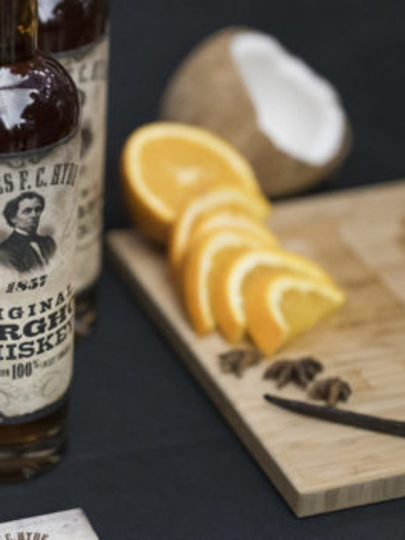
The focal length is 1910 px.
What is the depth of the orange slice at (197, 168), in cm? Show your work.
Edge pixels: (122, 187), (260, 187)
Physical size ≈ 8.0 cm
Size in pixels = 260 − 122 = 138 px
Distance = focal length × physical size / size in pixels = 1910 × 8.0 / 138 = 110.7 cm
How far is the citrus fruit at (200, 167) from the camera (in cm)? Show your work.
Edge pixels: (122, 185), (260, 185)
Physical size ≈ 8.0 cm
Size in pixels = 260 − 122 = 138 px
Distance = focal length × physical size / size in pixels = 1910 × 8.0 / 138 = 110.7 cm
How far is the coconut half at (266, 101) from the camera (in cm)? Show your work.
Edge pixels: (186, 55), (338, 167)
Physical size ≈ 11.6 cm
Size in pixels = √((338 − 186)² + (167 − 55)²) = 189 px
Distance = focal length × physical size / size in pixels = 1910 × 11.6 / 189 = 117.2 cm
